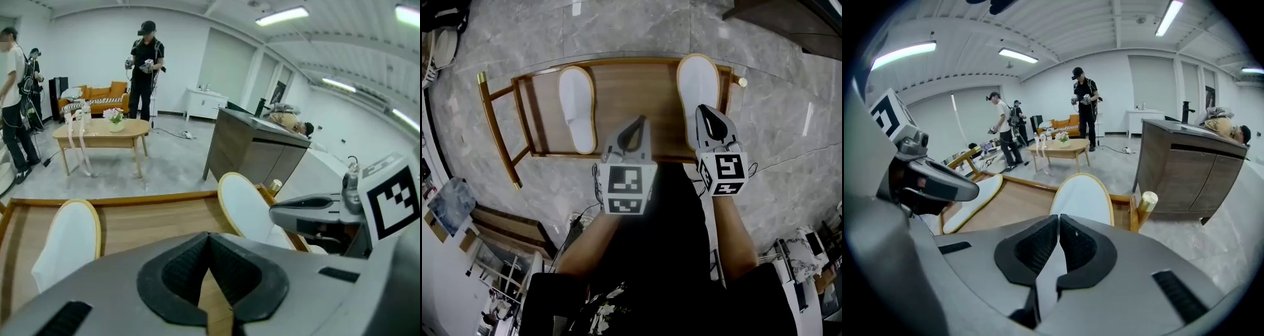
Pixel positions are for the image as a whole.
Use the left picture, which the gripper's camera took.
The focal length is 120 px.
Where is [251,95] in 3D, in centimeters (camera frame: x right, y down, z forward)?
(135.1, -235.9, 366.6)

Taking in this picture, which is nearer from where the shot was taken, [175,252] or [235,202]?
[175,252]

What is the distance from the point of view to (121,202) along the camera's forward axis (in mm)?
190

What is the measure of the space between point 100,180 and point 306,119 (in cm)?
669.1

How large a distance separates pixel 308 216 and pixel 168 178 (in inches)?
48.47

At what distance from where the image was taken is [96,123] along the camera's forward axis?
924mm

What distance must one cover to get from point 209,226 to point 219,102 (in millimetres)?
3343

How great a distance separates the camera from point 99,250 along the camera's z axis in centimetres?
12.5

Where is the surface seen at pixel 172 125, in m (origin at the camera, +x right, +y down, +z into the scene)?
(-0.776, -0.884, 2.482)

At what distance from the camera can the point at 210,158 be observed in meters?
1.179

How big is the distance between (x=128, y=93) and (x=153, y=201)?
3022mm

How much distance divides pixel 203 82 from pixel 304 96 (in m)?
4.327

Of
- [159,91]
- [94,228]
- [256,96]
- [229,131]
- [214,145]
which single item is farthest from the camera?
[256,96]

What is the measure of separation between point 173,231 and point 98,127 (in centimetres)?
126.8

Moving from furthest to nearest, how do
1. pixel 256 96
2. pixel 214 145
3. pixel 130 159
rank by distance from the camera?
pixel 256 96 → pixel 130 159 → pixel 214 145

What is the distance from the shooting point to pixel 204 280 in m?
0.145

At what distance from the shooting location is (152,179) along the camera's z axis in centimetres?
115.5

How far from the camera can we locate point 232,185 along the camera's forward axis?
26.6 centimetres

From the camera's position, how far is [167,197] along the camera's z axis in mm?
226

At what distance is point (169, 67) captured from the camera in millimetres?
2430

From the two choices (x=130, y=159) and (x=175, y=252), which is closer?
(x=175, y=252)

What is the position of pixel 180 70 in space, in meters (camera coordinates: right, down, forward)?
(-0.689, -2.371, 2.571)
